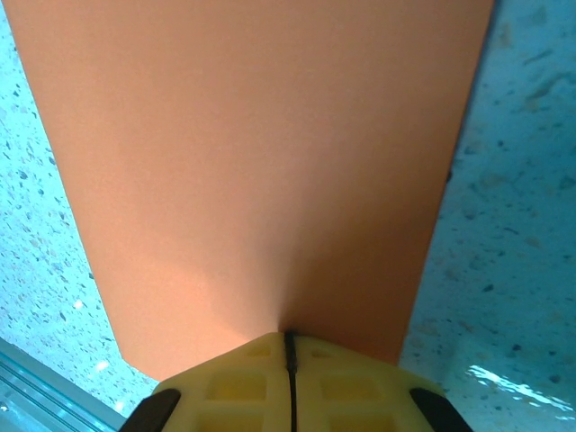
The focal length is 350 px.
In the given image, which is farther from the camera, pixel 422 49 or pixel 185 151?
pixel 185 151

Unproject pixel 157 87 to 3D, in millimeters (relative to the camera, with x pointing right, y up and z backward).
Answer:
(-27, 27, -71)

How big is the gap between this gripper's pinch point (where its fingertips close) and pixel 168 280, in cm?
4.1

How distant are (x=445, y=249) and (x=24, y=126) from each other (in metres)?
0.114

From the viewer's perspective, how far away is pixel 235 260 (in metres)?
0.085

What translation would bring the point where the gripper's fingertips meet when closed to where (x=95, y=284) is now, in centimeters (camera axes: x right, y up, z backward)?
(-7.1, 1.1, -3.2)

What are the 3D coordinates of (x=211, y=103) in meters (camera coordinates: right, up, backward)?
(-0.015, 0.022, -0.067)

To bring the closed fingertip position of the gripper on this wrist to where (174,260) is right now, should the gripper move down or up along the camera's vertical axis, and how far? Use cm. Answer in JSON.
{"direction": "up", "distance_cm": 2.3}

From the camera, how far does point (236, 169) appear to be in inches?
2.82

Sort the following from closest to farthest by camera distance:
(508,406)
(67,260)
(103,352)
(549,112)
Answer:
(549,112) → (508,406) → (67,260) → (103,352)

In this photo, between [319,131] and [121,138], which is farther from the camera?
[121,138]

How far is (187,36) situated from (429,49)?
0.041m

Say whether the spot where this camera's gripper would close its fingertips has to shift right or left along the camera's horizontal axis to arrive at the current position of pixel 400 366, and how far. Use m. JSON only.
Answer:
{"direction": "right", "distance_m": 0.023}

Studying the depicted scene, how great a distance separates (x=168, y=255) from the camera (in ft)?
0.317

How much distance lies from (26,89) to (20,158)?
28 millimetres

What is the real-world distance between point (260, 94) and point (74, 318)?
141 millimetres

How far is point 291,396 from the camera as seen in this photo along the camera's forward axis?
0.198ft

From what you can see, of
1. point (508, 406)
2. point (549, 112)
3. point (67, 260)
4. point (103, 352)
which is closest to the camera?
point (549, 112)

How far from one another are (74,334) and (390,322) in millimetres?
151

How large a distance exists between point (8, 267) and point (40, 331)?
0.043 meters

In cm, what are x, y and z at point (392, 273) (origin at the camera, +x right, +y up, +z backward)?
(2.0, -1.0, -6.7)

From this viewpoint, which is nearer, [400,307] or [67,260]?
[400,307]

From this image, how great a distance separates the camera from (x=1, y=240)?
5.78 inches

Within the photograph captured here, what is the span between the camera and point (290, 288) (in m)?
0.081

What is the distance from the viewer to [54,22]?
0.248 feet

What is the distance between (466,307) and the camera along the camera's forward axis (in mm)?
64

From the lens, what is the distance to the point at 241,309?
0.093 meters
